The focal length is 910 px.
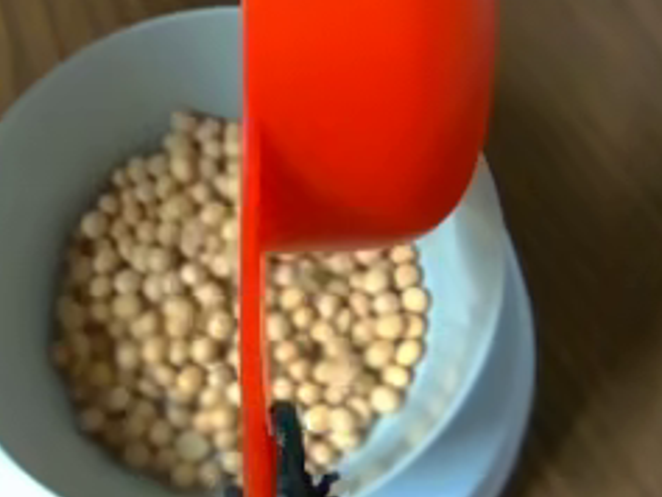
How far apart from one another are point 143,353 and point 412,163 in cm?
12.7

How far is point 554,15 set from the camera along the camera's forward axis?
0.302 m

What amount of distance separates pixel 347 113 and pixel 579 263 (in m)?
0.185

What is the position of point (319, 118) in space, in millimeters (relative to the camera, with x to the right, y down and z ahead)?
(-1, -14, 100)

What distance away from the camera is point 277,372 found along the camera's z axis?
21.4 centimetres

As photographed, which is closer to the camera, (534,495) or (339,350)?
(339,350)

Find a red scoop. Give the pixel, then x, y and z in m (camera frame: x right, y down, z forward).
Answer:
[364,12], at (0.003, -0.025, 0.098)

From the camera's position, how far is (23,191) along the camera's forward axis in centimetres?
20.9

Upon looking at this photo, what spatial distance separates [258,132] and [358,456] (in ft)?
0.398

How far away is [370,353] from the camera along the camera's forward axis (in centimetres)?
21.5

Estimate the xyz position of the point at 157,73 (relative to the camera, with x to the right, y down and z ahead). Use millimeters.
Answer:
(-42, -42, 218)

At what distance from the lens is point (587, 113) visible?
28.8 cm

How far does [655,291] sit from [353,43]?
0.635 ft

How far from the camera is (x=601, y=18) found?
301 mm

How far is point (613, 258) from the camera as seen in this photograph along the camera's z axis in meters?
0.270

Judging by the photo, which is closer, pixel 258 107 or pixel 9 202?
pixel 258 107

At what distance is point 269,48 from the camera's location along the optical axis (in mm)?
96
